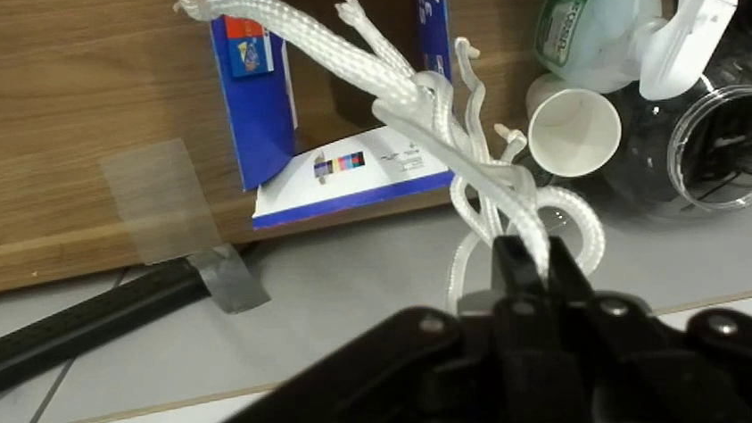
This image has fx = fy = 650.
In the camera image, is the paper cup up or down from the spray bottle? down
Does the width of the paper cup fall short of 4 cm? no
Must the paper cup go left or right to be in the horizontal centre of the picture? left
